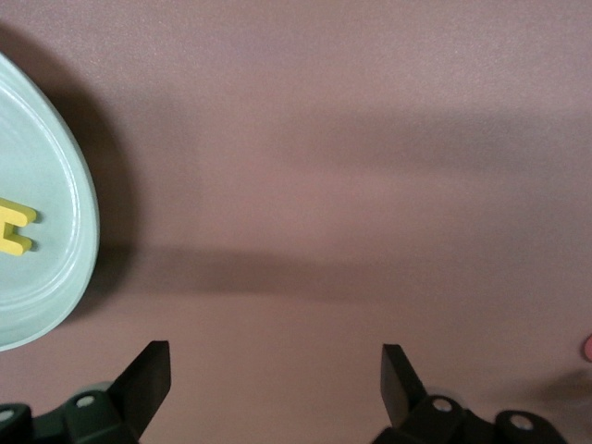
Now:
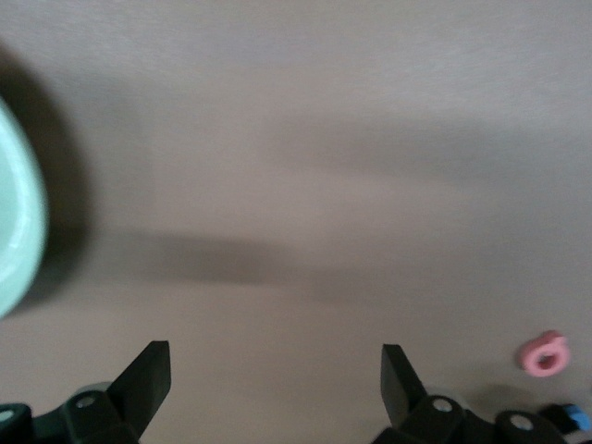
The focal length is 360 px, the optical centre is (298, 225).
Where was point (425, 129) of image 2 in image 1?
[480, 112]
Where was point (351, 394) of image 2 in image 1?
hidden
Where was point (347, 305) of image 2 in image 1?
[401, 301]
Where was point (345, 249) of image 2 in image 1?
[398, 242]
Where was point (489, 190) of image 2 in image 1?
[550, 173]
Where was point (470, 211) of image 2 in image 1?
[529, 196]
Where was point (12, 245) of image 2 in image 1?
[67, 254]
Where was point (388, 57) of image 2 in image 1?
[440, 40]
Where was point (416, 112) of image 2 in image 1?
[471, 95]
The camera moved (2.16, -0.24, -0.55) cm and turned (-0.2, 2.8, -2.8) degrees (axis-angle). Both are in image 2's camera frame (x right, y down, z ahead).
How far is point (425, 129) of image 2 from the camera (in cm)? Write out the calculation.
Match in image 1: (480, 112)
Lens distortion: small
Corrected for the turn = (480, 112) rotated by (0.2, -2.8, 2.8) degrees = (464, 122)
Parallax in x = 464 - 425 = 39 px
Pixels from centre = 464 - 298 = 166 px
Depth = (focal length * move right - pixels from centre * move ahead) / parallax = (360 * 2.16 - 166 * (-0.55)) / 39 = (777.6 - (-91.3)) / 39 = 868.9 / 39 = 22.3 cm
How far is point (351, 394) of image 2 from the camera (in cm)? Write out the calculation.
Match in image 1: hidden, so can't triangulate
Depth ~ 28.7 cm
